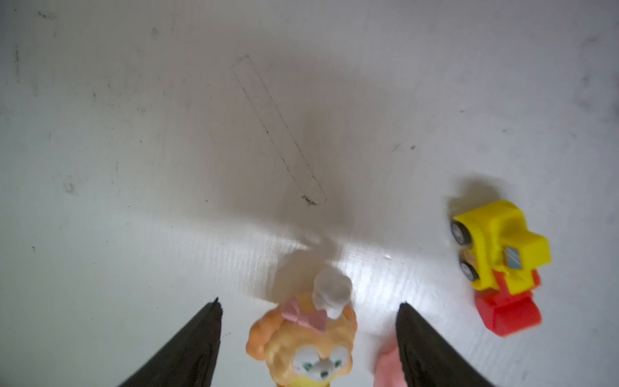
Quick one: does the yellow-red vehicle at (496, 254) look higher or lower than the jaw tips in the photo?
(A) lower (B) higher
B
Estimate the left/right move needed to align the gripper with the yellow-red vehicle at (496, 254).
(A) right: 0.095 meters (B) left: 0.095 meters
A
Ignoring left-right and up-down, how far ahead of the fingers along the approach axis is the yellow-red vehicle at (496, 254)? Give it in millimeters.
22 millimeters
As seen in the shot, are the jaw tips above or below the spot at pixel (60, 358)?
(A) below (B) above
B
